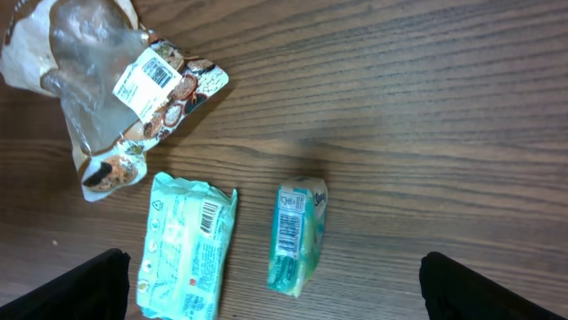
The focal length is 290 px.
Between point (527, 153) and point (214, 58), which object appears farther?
point (214, 58)

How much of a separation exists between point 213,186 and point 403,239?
162mm

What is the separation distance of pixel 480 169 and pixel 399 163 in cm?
5.5

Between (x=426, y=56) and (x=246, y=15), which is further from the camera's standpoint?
(x=246, y=15)

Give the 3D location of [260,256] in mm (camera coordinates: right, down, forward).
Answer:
(-20, 83, 251)

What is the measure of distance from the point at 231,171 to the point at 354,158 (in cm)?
10.4

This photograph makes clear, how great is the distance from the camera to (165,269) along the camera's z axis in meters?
0.248

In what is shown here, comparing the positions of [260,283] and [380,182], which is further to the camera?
[260,283]

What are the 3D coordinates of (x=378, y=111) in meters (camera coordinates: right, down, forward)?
(0.072, -0.037, 0.221)

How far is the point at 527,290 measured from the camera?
206 millimetres

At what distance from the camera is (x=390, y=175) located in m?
0.222

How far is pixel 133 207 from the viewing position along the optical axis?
0.278 meters

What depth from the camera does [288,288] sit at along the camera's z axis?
0.636 feet

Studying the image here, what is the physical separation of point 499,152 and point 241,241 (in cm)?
21.0

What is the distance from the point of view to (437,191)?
215 millimetres

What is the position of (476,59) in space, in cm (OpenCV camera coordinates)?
(13.5, -7.0, 20.4)

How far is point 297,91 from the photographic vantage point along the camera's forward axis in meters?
0.234

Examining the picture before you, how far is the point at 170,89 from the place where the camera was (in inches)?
8.75

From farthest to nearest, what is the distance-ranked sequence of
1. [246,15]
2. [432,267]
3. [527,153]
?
[246,15]
[527,153]
[432,267]

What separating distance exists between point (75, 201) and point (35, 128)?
8.9cm

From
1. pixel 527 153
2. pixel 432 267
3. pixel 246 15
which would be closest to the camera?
pixel 432 267

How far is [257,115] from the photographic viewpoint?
24.3 cm

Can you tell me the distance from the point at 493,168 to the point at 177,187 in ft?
0.807
